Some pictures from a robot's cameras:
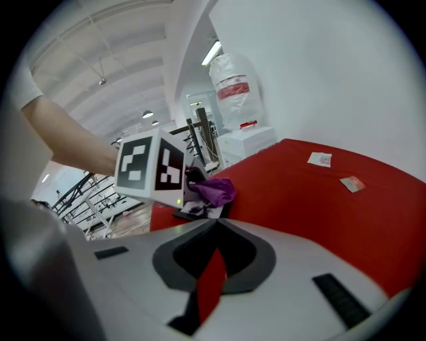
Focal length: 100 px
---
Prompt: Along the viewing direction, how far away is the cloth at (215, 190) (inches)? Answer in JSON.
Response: {"result_in": 8.3}

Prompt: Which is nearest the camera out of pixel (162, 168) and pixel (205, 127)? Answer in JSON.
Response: {"result": "pixel (162, 168)"}

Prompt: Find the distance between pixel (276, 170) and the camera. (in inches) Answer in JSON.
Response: {"result_in": 12.5}

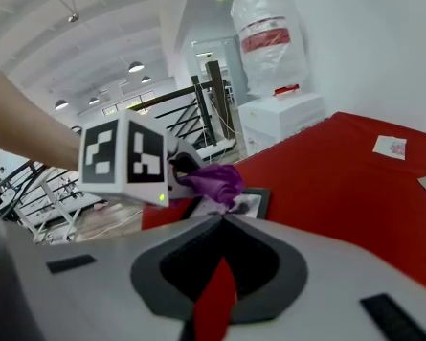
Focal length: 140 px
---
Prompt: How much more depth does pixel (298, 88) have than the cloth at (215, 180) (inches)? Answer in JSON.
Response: {"result_in": 9.1}

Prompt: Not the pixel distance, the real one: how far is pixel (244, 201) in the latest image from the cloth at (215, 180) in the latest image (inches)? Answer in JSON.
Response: {"result_in": 3.4}

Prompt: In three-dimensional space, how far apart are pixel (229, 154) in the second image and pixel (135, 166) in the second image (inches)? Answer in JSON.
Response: {"result_in": 79.4}

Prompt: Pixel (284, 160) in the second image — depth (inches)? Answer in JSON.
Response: {"result_in": 13.8}

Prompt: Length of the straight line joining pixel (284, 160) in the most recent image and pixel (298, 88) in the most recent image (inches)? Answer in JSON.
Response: {"result_in": 13.7}

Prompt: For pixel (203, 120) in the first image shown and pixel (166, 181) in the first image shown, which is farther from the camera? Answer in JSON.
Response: {"result": "pixel (203, 120) in the first image shown"}

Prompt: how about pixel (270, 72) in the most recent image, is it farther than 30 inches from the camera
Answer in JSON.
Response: {"result": false}

